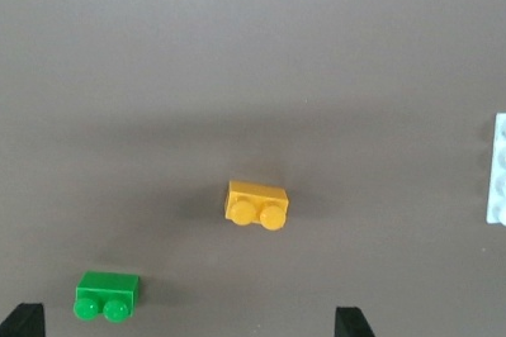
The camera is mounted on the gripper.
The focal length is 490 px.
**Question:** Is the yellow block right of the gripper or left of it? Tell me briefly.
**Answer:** Confirmed: right.

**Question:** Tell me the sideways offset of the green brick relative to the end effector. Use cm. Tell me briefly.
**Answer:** About 11.4 cm to the left, I think.

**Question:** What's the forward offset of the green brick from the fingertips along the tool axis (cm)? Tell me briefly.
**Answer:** Still 35.1 cm.

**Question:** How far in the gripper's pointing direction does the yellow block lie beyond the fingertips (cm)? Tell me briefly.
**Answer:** 34.6 cm ahead.

